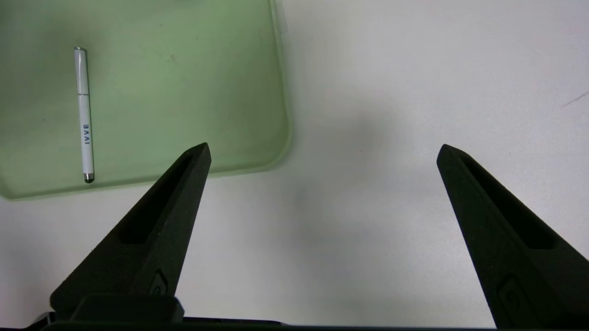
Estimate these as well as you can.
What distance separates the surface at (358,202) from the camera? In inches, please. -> 9.7 inches
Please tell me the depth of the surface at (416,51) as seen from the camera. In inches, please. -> 8.9 inches
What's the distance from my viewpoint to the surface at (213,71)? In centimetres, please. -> 27.4 centimetres
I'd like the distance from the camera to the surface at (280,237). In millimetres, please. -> 267 millimetres
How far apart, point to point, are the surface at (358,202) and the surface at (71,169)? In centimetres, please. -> 31.4 centimetres
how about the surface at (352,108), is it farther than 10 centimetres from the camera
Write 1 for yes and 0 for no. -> 1
